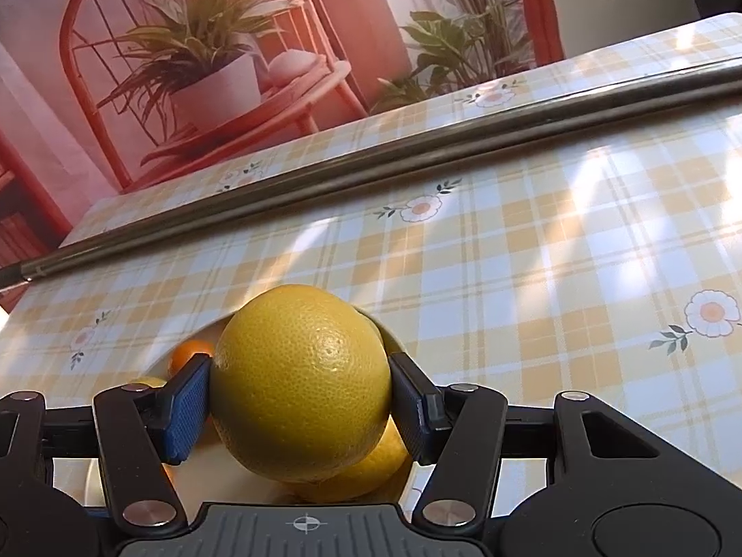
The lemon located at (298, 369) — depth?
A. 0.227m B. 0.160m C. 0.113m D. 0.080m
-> C
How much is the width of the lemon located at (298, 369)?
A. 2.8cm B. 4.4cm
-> B
